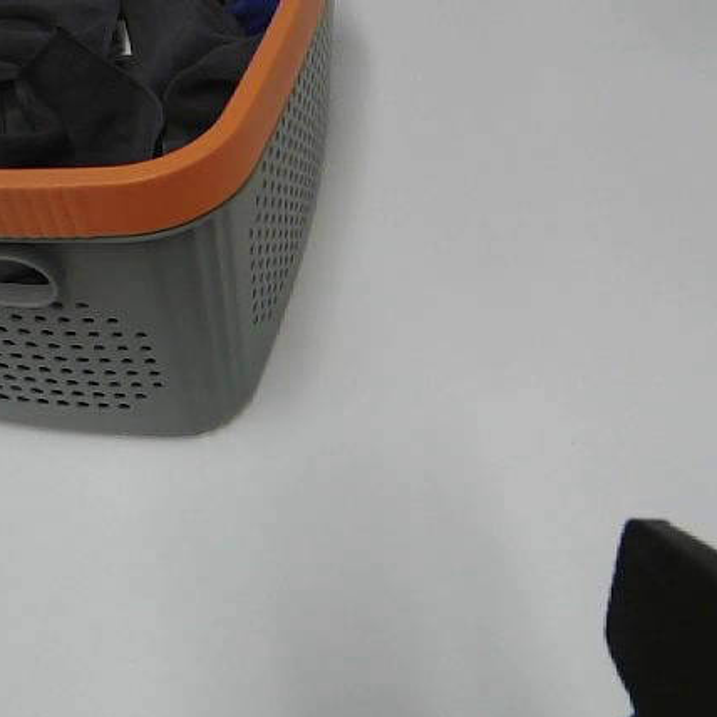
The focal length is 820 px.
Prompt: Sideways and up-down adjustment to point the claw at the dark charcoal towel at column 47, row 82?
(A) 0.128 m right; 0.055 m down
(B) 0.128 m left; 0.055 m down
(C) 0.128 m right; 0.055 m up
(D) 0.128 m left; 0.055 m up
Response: D

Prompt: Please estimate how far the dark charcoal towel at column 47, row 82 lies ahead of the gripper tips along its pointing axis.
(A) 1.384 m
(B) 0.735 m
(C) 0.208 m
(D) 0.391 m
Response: D

